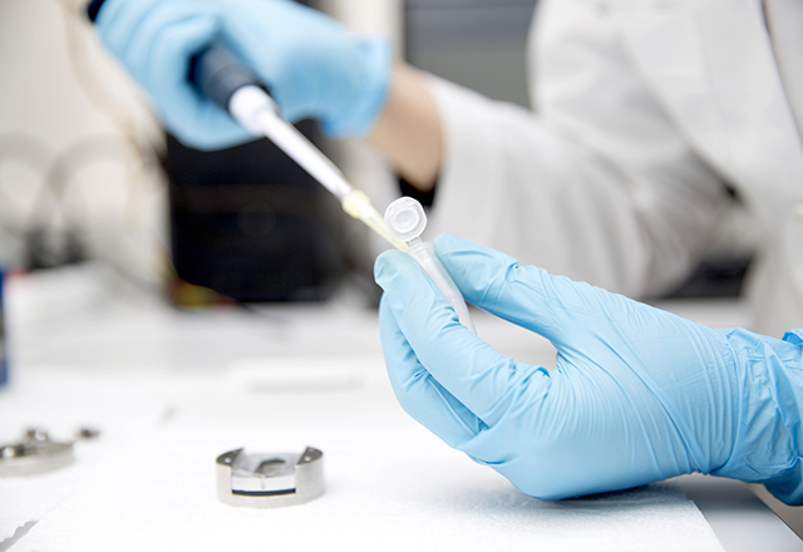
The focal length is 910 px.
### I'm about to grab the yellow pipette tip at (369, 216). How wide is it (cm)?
0.8 cm.

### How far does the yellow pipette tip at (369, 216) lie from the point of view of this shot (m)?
0.406 m.

